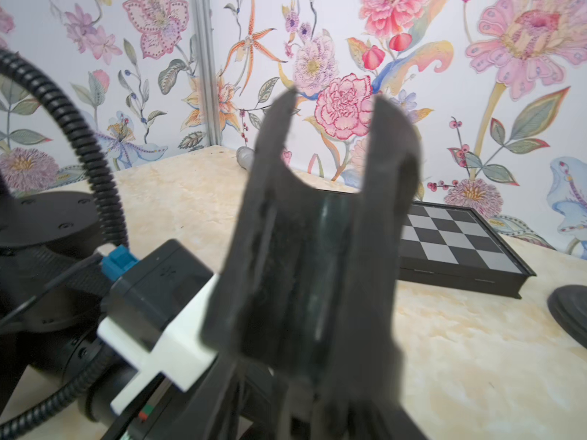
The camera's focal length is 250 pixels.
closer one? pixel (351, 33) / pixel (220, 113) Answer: pixel (351, 33)
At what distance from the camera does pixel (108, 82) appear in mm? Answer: 535 millimetres
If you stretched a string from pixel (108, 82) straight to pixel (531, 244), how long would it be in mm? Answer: 887 millimetres
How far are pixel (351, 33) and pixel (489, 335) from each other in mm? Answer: 516 millimetres
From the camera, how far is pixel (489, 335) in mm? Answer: 274 millimetres
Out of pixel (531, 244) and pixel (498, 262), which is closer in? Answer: pixel (498, 262)
